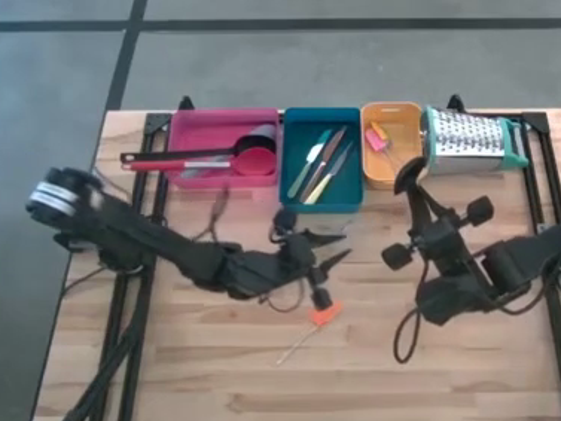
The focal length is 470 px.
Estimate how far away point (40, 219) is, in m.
0.663
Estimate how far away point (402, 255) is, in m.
0.739
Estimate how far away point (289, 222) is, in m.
0.810
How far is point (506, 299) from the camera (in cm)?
65.4
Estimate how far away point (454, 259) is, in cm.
71.1
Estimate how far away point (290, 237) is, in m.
0.750
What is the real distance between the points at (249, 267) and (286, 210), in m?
0.144
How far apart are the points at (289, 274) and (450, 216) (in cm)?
27.1
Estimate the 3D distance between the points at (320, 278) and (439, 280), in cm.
22.6
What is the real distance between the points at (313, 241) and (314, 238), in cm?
0.9
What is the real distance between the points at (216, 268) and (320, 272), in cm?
17.1
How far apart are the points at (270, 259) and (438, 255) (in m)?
0.274
